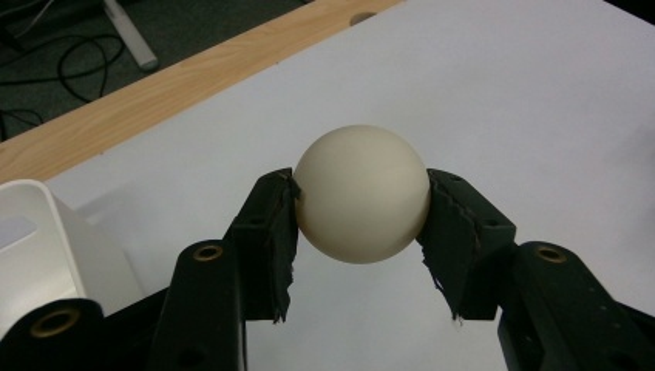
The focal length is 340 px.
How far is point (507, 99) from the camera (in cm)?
34.7
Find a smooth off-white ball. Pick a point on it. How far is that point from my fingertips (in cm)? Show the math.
Where the fingertips would meet: pixel (356, 207), depth ≈ 11.4 cm
Smooth off-white ball: pixel (360, 175), depth ≈ 8.7 cm
Ahead = object depth − fingertip depth = 8.7 − 11.4 = -2.7 cm
Right of the fingertips ≈ -0.1 cm
Down from the fingertips ≈ -1.0 cm
Total distance = √(ahead² + right² + down²) = √((-2.7)² + (-0.1)² + (-1.0)²) = 2.9 cm
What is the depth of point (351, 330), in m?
0.236
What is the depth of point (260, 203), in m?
0.085
